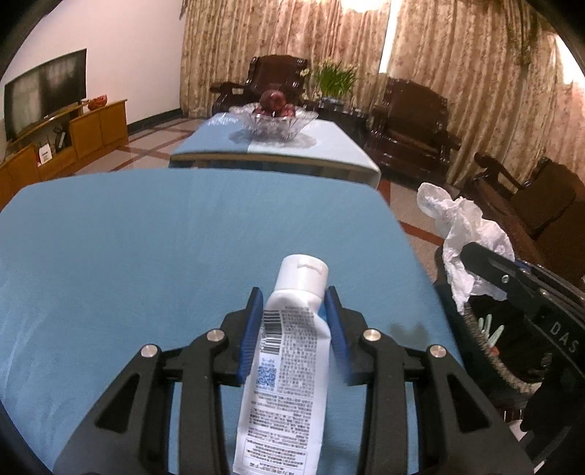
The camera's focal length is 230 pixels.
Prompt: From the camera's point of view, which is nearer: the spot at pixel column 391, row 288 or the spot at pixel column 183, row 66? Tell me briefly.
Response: Going with the spot at pixel column 391, row 288.

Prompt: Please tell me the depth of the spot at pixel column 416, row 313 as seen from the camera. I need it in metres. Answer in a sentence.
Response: It's 0.229 meters away.

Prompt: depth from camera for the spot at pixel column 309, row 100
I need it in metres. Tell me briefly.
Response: Looks like 2.093 meters.

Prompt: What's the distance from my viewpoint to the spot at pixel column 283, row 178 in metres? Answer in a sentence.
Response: I'd estimate 0.432 meters.

